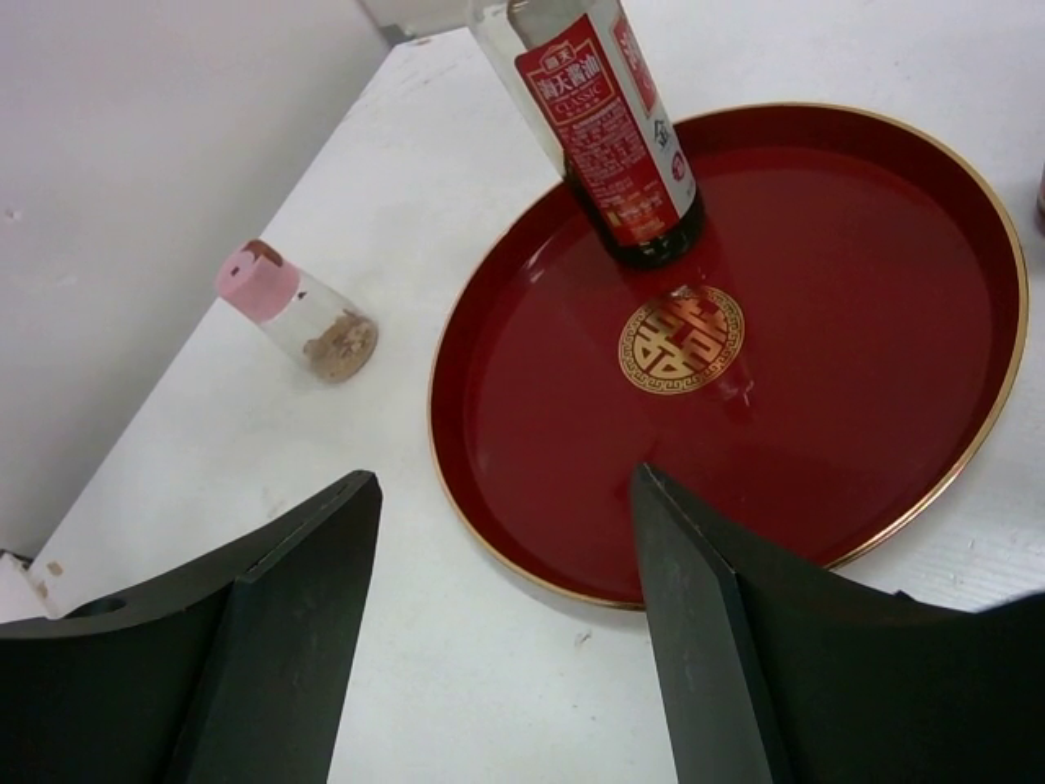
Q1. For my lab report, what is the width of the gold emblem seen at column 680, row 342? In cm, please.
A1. 6.8 centimeters

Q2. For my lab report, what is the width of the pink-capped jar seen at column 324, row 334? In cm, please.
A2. 5.2 centimeters

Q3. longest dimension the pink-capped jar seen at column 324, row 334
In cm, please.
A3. 11.6 centimeters

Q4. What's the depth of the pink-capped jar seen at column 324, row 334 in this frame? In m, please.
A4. 0.462 meters

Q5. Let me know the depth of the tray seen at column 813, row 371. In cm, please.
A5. 30.1 centimeters

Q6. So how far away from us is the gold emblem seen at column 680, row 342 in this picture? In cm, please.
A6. 34.8 centimeters

